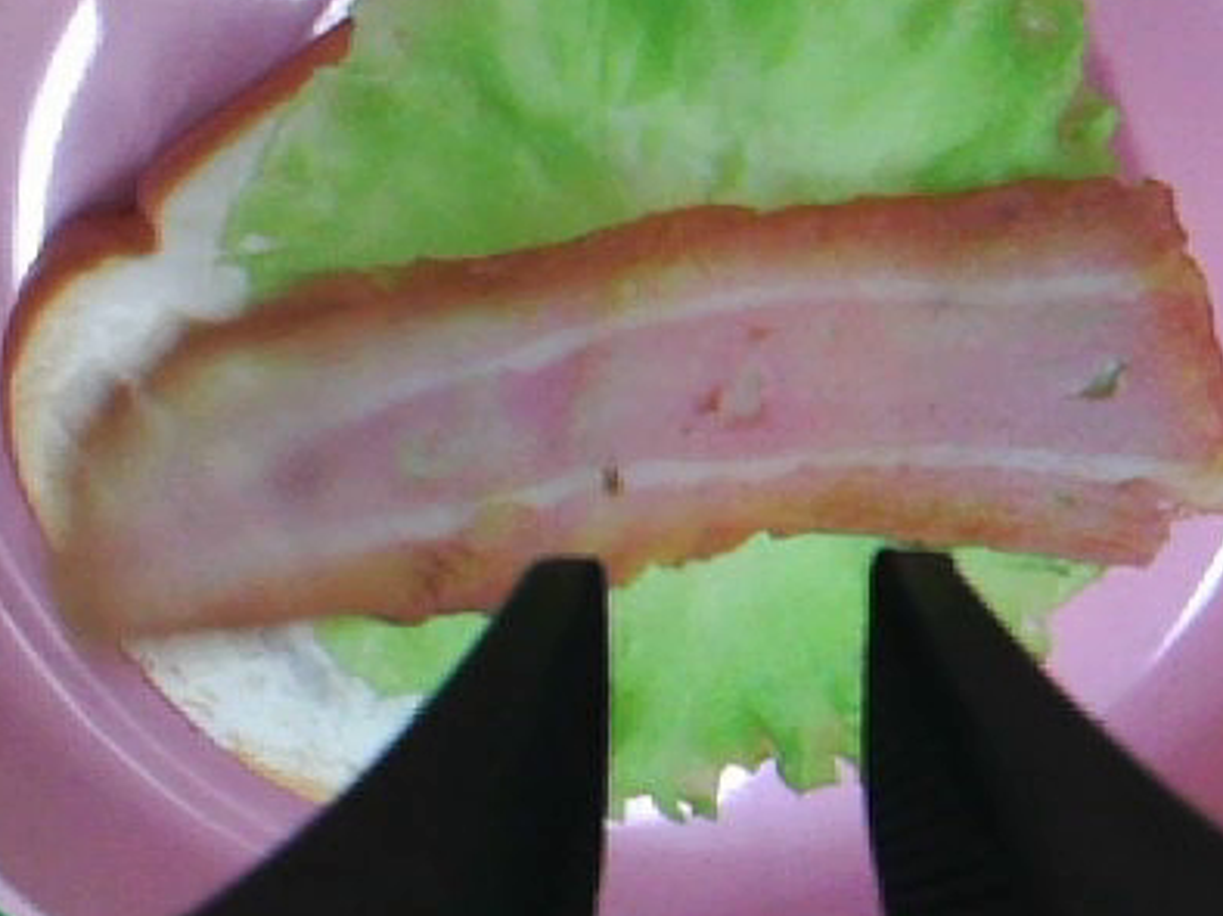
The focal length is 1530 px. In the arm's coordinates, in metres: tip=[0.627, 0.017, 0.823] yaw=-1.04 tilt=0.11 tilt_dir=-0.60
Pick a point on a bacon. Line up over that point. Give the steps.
Bacon: pixel (678, 405)
Where the gripper would land: (669, 381)
Error right in the image ≈ 0.002 m
Error up in the image ≈ -0.003 m
Image right, in the arm's axes = (cos(yaw), sin(yaw)) = (cos(-1.04), sin(-1.04)) = (0.506, -0.862)
Image up, in the arm's axes = (-sin(yaw), cos(yaw)) = (0.862, 0.506)
Move = error right × image right + error up × image up = 0.002 × (0.506, -0.862) + (-0.003) × (0.862, 0.506) = (-0.002, -0.003) m
New position = tip + move = (0.627, 0.017) + (-0.002, -0.003) = (0.625, 0.014) m
Distance to move = √((-0.002)² + (-0.003)²) = 0.004 m
Lined up before the move (within 0.02 m)? 0.004 < 0.02, so yes
